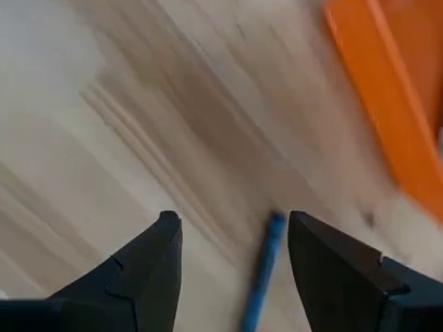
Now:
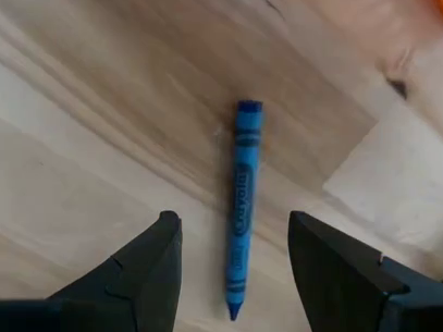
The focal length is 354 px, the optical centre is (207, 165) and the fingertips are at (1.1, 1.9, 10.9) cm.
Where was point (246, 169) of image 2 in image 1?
[270, 252]
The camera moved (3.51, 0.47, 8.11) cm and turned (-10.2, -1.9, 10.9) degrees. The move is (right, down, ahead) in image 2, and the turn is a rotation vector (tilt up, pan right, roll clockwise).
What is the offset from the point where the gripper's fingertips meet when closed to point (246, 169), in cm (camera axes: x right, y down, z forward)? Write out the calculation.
In image 1: (270, 252)
Lens distortion: small
Without the rotation = (270, 252) rotated by (10.2, 1.9, -10.9) degrees = (290, 174)
Shift in x = 290 - 246 = 44 px
Pixels from centre = 290 - 207 = 83 px
Depth = (focal length × move right - pixels from centre × move ahead) / shift = (354 × 3.51 - 83 × 8.11) / 44 = (1242.54 - 673.13) / 44 = 569.41 / 44 = 12.9 cm
Right of the camera = (x - centre x) × depth / focal length = (246 - 207) × 12.9 / 354 = 1.4 cm
Down from the camera = (y - centre y) × depth / focal length = (169 - 165) × 12.9 / 354 = 0.1 cm
From the fingertips = (right, down, depth) - fingertips = (1.4, 0.1, 12.9) - (1.1, 1.9, 10.9) = (0.3, -1.8, 2.0) cm
Between the fingers? no
